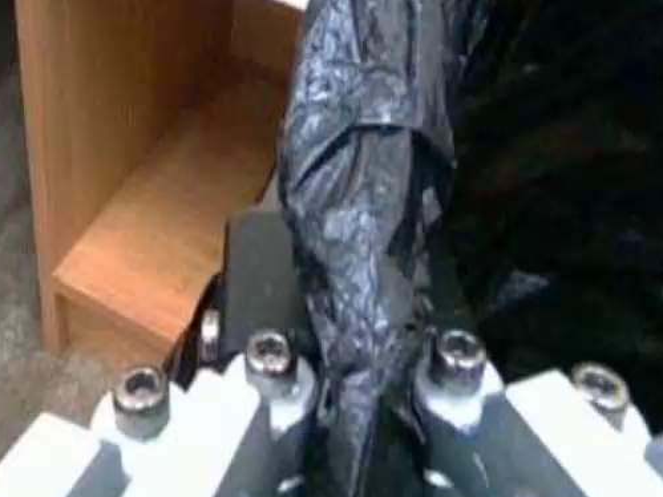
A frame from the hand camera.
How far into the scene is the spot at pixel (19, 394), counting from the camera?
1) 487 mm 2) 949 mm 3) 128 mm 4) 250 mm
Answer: 1
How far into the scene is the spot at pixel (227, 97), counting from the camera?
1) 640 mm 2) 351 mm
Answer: 1
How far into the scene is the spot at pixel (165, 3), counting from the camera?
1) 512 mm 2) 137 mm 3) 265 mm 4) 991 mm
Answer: 1
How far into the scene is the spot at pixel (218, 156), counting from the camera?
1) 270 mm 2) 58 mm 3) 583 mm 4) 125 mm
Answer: 3
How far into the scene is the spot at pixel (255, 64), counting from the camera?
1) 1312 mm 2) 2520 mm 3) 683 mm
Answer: 3
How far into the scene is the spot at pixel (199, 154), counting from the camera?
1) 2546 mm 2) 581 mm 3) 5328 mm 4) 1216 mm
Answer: 2
